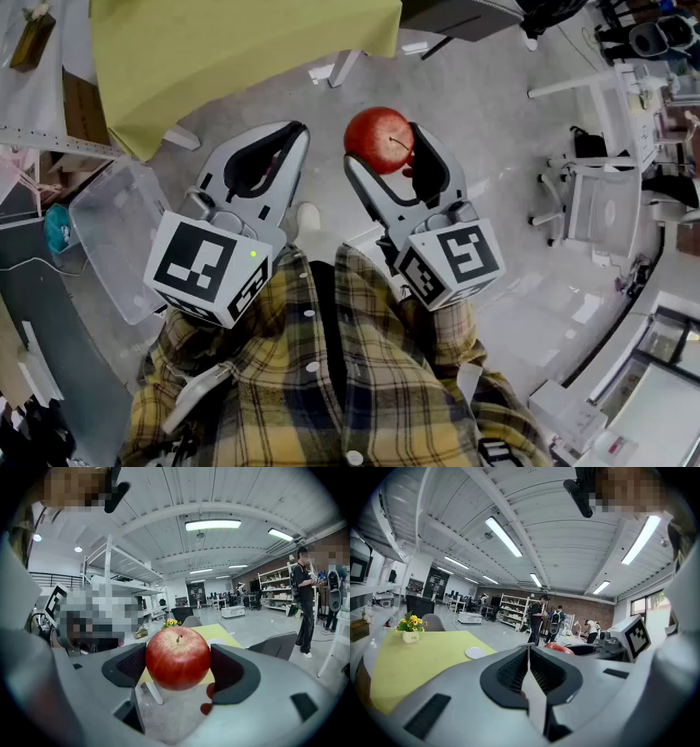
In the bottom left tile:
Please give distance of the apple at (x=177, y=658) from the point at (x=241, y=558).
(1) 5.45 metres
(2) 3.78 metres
1
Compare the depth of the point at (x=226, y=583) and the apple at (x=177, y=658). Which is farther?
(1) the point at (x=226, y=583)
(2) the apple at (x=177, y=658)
1
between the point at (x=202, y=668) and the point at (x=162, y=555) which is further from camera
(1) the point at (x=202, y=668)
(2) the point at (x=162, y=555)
2
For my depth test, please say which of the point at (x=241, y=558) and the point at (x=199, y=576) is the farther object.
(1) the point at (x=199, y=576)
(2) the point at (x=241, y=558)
1
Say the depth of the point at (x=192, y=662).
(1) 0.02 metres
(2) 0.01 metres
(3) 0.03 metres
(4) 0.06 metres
4
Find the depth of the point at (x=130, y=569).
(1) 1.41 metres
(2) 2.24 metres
1
